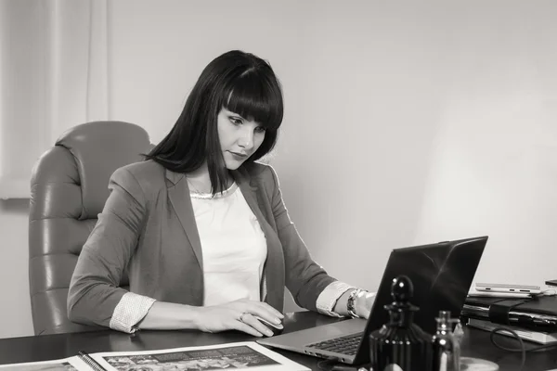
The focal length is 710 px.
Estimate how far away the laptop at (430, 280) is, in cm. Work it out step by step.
Opposite edges: (300, 353), (487, 236)
Real size ~ 35.5 cm
Size in the image = sqrt((487 - 300)**2 + (353 - 236)**2) = 221 px
Depth = focal length * real size / size in the image = 710 * 35.5 / 221 = 114.0 cm
